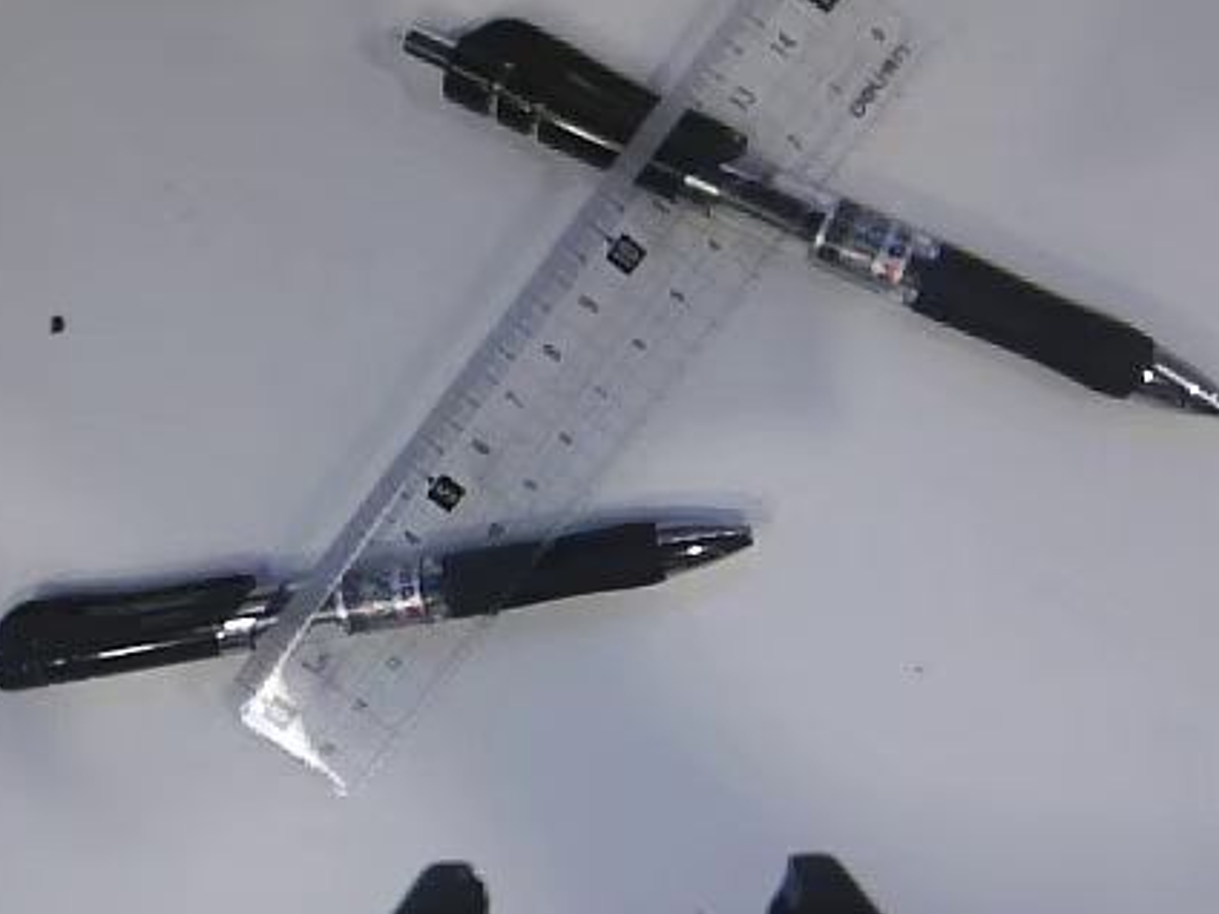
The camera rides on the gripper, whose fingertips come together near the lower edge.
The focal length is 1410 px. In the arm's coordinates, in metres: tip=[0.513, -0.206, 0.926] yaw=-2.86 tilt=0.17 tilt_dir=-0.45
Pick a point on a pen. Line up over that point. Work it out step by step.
Pen: pixel (513, 73)
Where the gripper would land: (696, 530)
Offset right in the picture ~ -0.031 m
Offset up in the picture ~ 0.072 m
Picture right, in the arm's axes = (cos(yaw), sin(yaw)) = (cos(-2.86), sin(-2.86)) = (-0.961, -0.278)
Picture up, in the arm's axes = (-sin(yaw), cos(yaw)) = (0.278, -0.961)
Move = offset right * picture right + offset up * picture up = -0.031 * (-0.961, -0.278) + 0.072 * (0.278, -0.961) = (0.050, -0.061) m
New position = tip + move = (0.513, -0.206) + (0.050, -0.061) = (0.563, -0.267) m
Length of the move = sqrt(0.050**2 + (-0.061)**2) = 0.079 m
Lined up before the move (within 0.02 m)? 0.079 >= 0.02, so no
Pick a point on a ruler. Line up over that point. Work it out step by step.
Ruler: pixel (800, 64)
Where the gripper would land: (696, 530)
Offset right in the picture ~ 0.015 m
Offset up in the picture ~ 0.074 m
Picture right, in the arm's axes = (cos(yaw), sin(yaw)) = (cos(-2.86), sin(-2.86)) = (-0.961, -0.278)
Picture up, in the arm's axes = (-sin(yaw), cos(yaw)) = (0.278, -0.961)
Move = offset right * picture right + offset up * picture up = 0.015 * (-0.961, -0.278) + 0.074 * (0.278, -0.961) = (0.006, -0.075) m
New position = tip + move = (0.513, -0.206) + (0.006, -0.075) = (0.519, -0.281) m
Length of the move = sqrt(0.006**2 + (-0.075)**2) = 0.075 m
Lined up before the move (within 0.02 m)? 0.075 >= 0.02, so no
